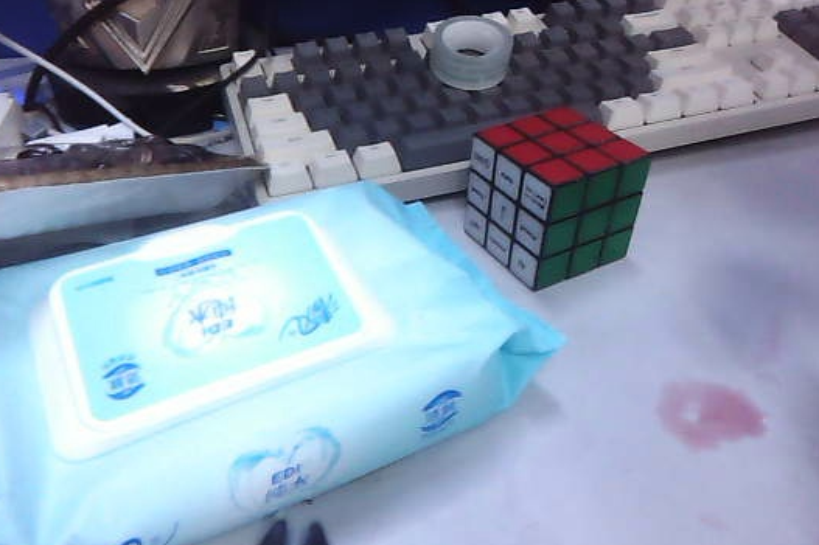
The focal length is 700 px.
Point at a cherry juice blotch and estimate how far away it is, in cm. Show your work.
Pixel: (706, 415)
Edge pixels: (659, 416), (763, 416)
Size in the image = 763 - 659 = 104 px
Physical size ≈ 3.7 cm
Depth = focal length × physical size / size in the image = 700 × 3.7 / 104 = 24.9 cm
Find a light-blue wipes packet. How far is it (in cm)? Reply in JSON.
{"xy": [167, 385], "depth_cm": 21.0}
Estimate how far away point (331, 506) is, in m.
0.241
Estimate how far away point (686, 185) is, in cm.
38.2
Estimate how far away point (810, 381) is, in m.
0.273
